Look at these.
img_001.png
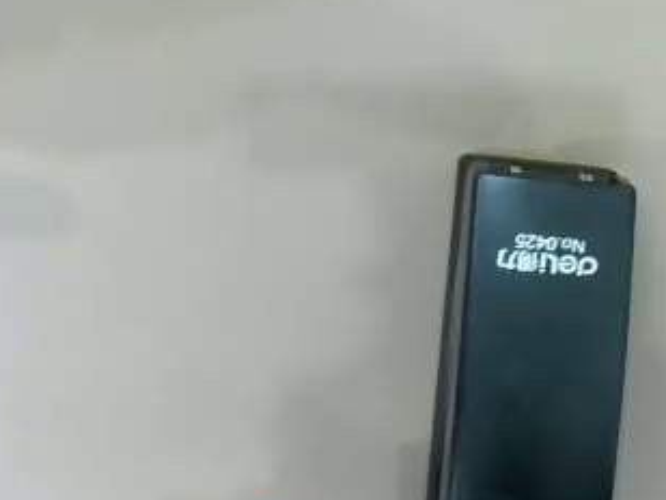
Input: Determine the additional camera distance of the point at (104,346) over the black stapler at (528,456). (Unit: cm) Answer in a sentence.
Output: Taking the black stapler at (528,456) as the reference, the point at (104,346) is farther away by 5.4 cm.
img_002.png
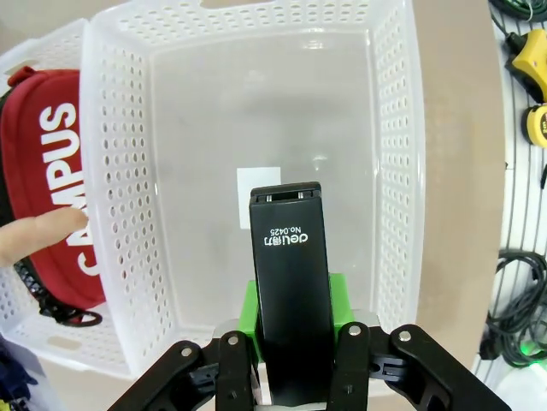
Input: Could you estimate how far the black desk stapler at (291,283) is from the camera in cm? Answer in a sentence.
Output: From the viewpoint of this photo, the black desk stapler at (291,283) is 11.2 cm away.
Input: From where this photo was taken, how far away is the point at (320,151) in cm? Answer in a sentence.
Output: The camera is separated from the point at (320,151) by 23.7 cm.
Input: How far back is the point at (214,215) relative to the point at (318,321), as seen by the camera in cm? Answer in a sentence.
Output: In this image, the point at (214,215) is behind the point at (318,321) by roughly 14.5 cm.
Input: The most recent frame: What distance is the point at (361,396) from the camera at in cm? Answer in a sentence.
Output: The point at (361,396) has a depth from the camera of 7.3 cm.
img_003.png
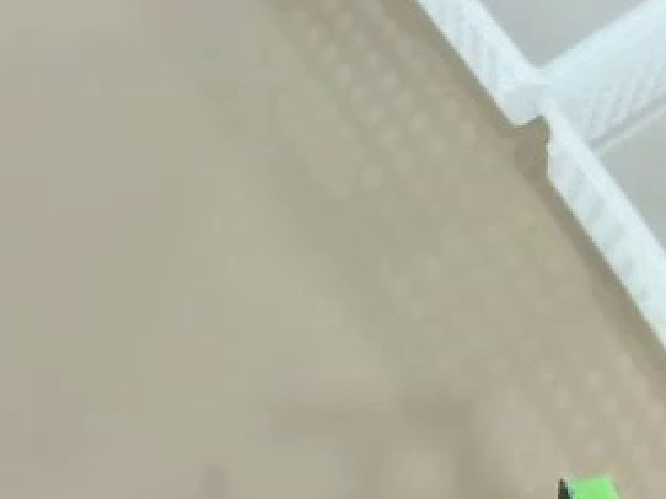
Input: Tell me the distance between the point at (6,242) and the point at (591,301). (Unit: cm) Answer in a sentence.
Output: The segment joining the point at (6,242) and the point at (591,301) has a length of 25.6 cm.
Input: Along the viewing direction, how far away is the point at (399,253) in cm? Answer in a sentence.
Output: The point at (399,253) appears at a camera distance of 36.9 cm.
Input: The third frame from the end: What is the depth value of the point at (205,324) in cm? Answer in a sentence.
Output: Measured from the camera, the point at (205,324) is 17.3 cm away.
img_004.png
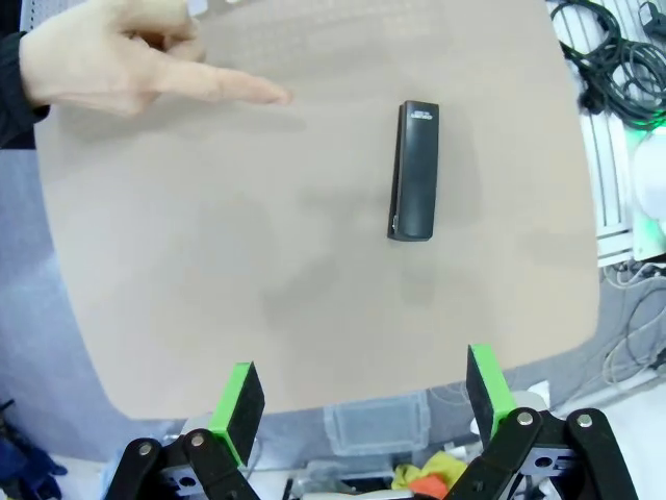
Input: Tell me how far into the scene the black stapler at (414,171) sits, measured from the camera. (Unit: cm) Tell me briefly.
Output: The depth of the black stapler at (414,171) is 28.6 cm.
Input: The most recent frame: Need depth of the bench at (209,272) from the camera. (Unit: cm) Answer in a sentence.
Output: From where the picture was taken, the bench at (209,272) is about 36.1 cm away.
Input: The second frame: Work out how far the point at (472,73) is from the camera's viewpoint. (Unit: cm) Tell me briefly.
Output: The point at (472,73) is at a depth of 20.9 cm.
